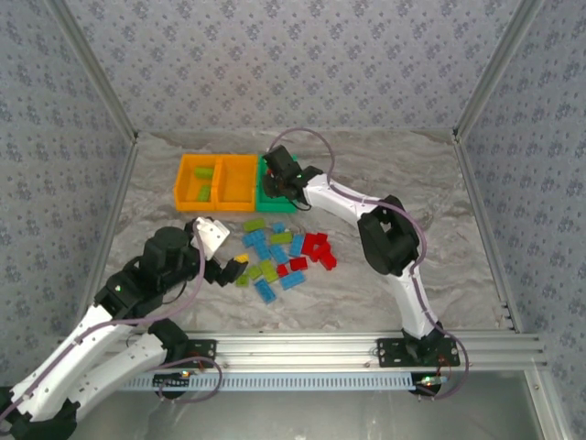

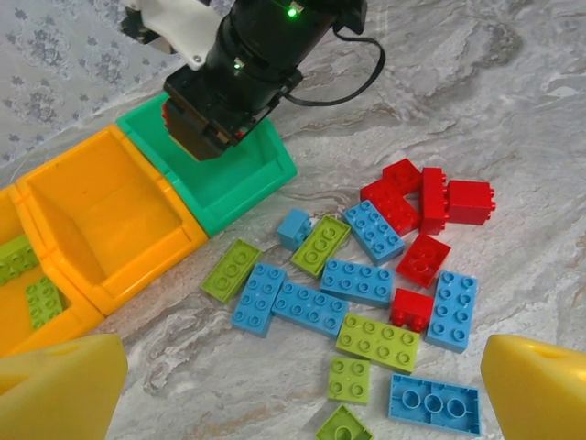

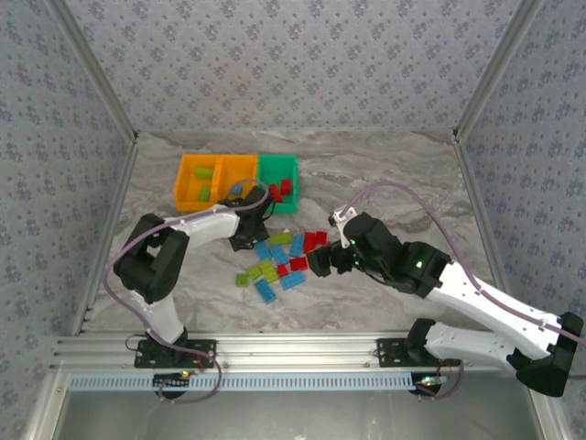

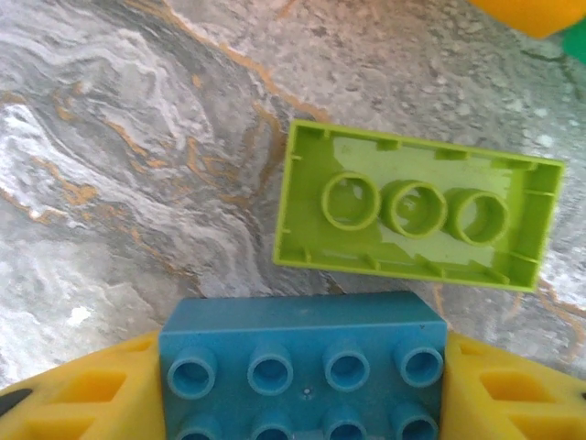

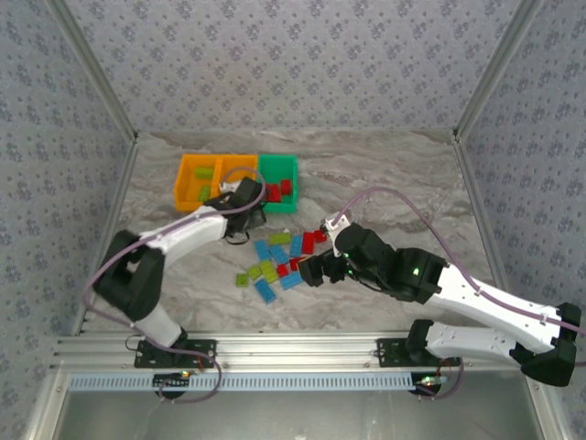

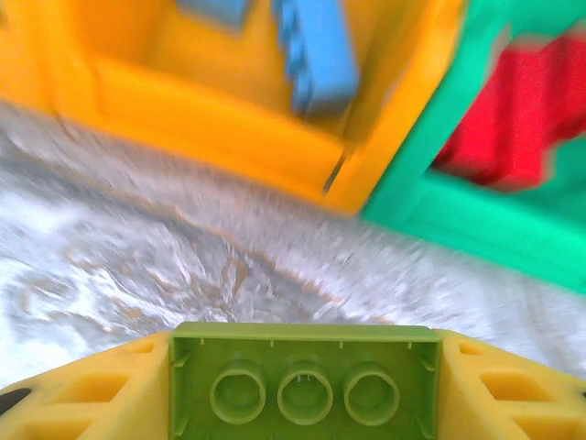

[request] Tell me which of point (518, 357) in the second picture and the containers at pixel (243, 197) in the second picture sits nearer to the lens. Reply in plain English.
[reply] From the camera's viewpoint, the closer of point (518, 357) in the second picture and the containers at pixel (243, 197) in the second picture is point (518, 357) in the second picture.
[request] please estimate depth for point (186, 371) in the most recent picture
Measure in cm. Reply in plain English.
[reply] The distance from the camera to point (186, 371) in the most recent picture comes out to 8.0 centimeters.
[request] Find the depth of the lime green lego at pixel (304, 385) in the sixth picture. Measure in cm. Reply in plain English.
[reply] Measured from the camera, the lime green lego at pixel (304, 385) in the sixth picture is 8.1 centimeters away.
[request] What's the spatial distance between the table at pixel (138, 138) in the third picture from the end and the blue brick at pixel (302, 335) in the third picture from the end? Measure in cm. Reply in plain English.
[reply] distance from the table at pixel (138, 138) in the third picture from the end to the blue brick at pixel (302, 335) in the third picture from the end is roughly 6.1 centimeters
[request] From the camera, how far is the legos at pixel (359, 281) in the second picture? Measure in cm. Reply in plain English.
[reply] Measured from the camera, the legos at pixel (359, 281) in the second picture is 33.0 centimeters away.
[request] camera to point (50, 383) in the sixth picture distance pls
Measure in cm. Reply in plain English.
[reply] The picture puts point (50, 383) in the sixth picture at a depth of 6.7 centimeters.
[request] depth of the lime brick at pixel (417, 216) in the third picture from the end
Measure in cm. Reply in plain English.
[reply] The lime brick at pixel (417, 216) in the third picture from the end sits 9.0 centimeters from the camera.
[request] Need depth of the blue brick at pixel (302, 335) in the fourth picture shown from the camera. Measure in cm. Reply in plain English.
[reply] By my estimate, the blue brick at pixel (302, 335) in the fourth picture shown is 7.8 centimeters from the camera.
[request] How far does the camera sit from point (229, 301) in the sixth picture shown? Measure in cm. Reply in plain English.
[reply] The camera sees point (229, 301) in the sixth picture shown at a depth of 16.4 centimeters.
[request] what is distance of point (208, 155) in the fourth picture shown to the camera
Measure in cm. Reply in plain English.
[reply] Point (208, 155) in the fourth picture shown is at a depth of 8.9 centimeters.
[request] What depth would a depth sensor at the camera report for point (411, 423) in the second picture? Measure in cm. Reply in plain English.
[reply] Along the camera's viewing axis, point (411, 423) in the second picture is 27.8 centimeters out.
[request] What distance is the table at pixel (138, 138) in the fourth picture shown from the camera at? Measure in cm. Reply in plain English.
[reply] Looking through the camera, the table at pixel (138, 138) in the fourth picture shown is about 8.7 centimeters away.
